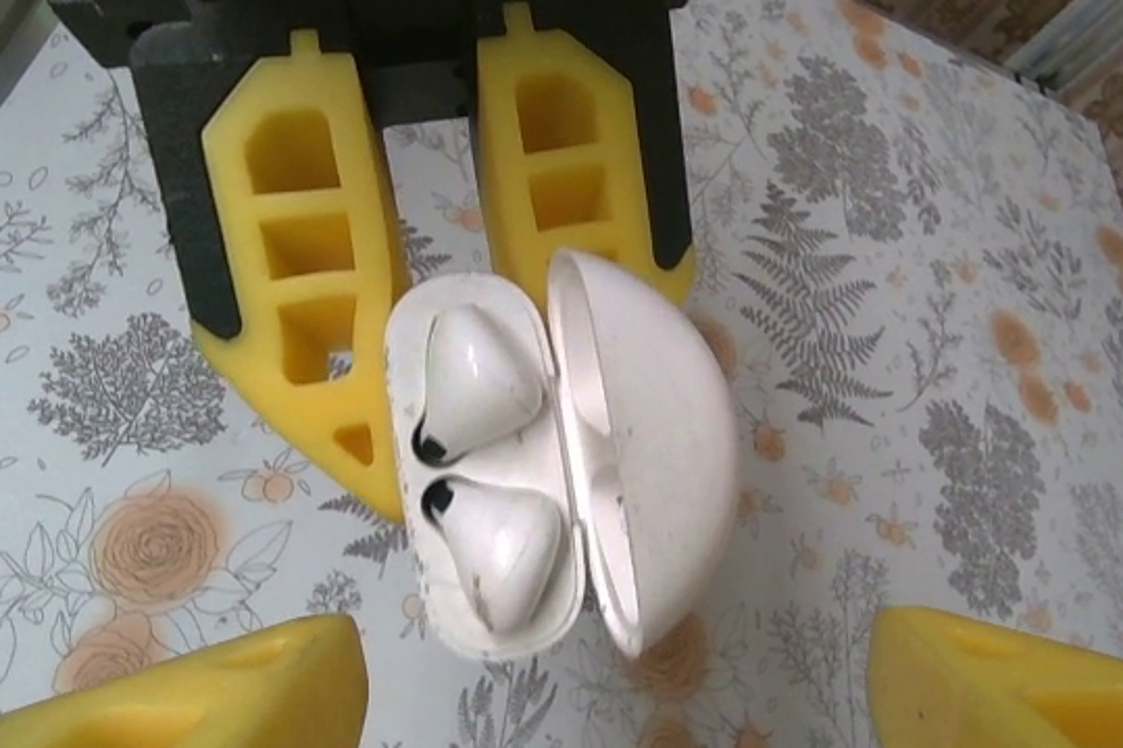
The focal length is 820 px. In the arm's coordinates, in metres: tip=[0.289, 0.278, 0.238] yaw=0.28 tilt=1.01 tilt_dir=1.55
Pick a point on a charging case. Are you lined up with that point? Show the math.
Charging case: at (632, 440)
Where the gripper would land if lowered straight down: (618, 651)
Gap right in the picture ≈ -0.006 m
Gap up in the picture ≈ 0.018 m
Picture right, in the arm's axes = (cos(yaw), sin(yaw)) = (cos(0.28), sin(0.28)) = (0.961, 0.276)
Picture up, in the arm's axes = (-sin(yaw), cos(yaw)) = (-0.276, 0.961)
Move = gap right · picture right + gap up · picture up = -0.006 · (0.961, 0.276) + 0.018 · (-0.276, 0.961) = (-0.011, 0.016) m
Target = tip + move = (0.289, 0.278) + (-0.011, 0.016) = (0.278, 0.294) m
Length of the move = √((-0.011)² + 0.016²) = 0.019 m
Lined up (within 0.02 m)? 0.019 < 0.02, so yes
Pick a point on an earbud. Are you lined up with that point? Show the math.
Earbud: at (503, 530)
Where the gripper would land if lowered straight down: (618, 651)
Gap right in the picture ≈ -0.015 m
Gap up in the picture ≈ 0.012 m
Picture right, in the arm's axes = (cos(yaw), sin(yaw)) = (cos(0.28), sin(0.28)) = (0.961, 0.276)
Picture up, in the arm's axes = (-sin(yaw), cos(yaw)) = (-0.276, 0.961)
Move = gap right · picture right + gap up · picture up = -0.015 · (0.961, 0.276) + 0.012 · (-0.276, 0.961) = (-0.018, 0.007) m
Target = tip + move = (0.289, 0.278) + (-0.018, 0.007) = (0.271, 0.285) m
Length of the move = √((-0.018)² + 0.007²) = 0.019 m
Lined up (within 0.02 m)? 0.019 < 0.02, so yes
